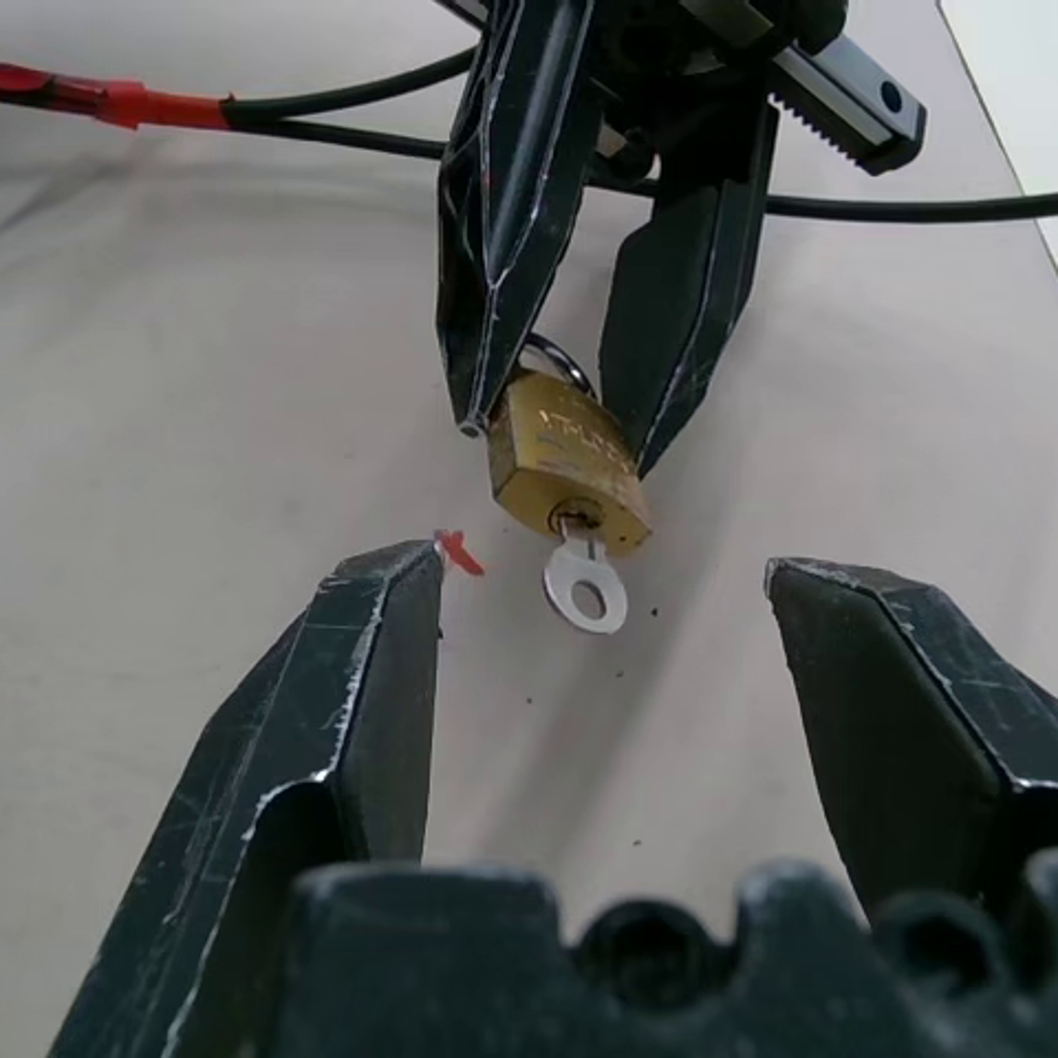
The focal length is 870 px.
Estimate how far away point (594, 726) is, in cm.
20.3
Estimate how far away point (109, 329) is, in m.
0.234
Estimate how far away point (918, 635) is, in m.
0.073
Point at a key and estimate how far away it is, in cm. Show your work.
Location: (587, 585)
Opposite edges: (547, 593), (610, 565)
Apparent size = sqrt((610 - 547)^2 + (593 - 565)^2) = 69 px
Actual size: about 1.1 cm
Depth = focal length * actual size / apparent size = 870 * 1.1 / 69 = 13.9 cm
